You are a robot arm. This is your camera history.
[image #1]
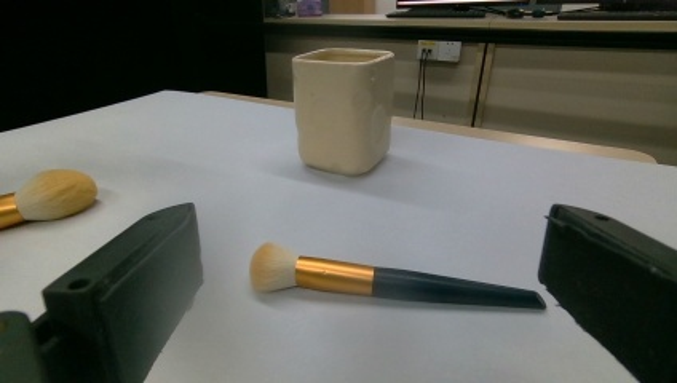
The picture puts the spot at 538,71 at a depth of 1.306 m.
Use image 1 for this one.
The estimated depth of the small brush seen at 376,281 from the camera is 0.201 m.
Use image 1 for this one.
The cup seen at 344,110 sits 0.307 m from the camera.
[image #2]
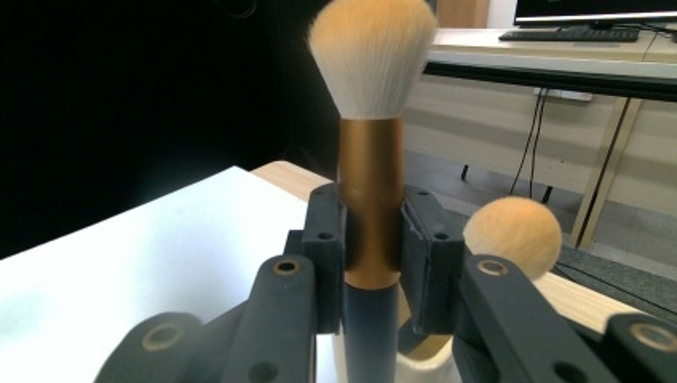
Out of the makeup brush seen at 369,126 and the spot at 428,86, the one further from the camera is the spot at 428,86.
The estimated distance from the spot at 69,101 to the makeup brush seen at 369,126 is 1.333 m.
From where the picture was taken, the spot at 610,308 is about 0.351 m away.
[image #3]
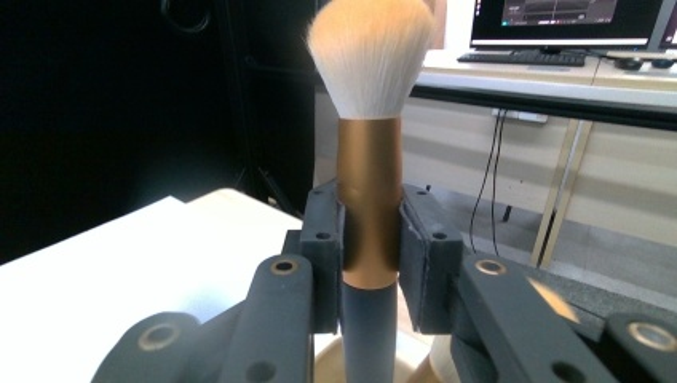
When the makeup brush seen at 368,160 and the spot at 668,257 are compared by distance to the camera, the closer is the makeup brush seen at 368,160.
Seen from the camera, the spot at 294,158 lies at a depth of 1.454 m.
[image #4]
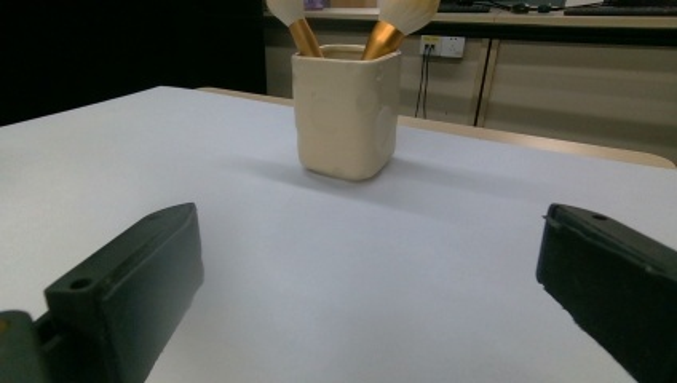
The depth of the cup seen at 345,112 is 0.286 m.
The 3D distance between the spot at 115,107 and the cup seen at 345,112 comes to 0.451 m.
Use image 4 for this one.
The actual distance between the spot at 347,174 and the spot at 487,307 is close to 0.164 m.
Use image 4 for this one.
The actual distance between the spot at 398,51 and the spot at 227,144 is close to 0.221 m.
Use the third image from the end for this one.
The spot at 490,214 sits 0.193 m from the camera.
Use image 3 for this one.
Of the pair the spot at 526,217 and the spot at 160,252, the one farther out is the spot at 526,217.
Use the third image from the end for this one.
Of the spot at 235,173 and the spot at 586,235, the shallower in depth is the spot at 235,173.
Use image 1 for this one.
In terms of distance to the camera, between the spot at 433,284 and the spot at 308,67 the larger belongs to the spot at 308,67.
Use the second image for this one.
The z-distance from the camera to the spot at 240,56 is 1.467 m.
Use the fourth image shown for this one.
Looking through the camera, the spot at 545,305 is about 0.194 m away.
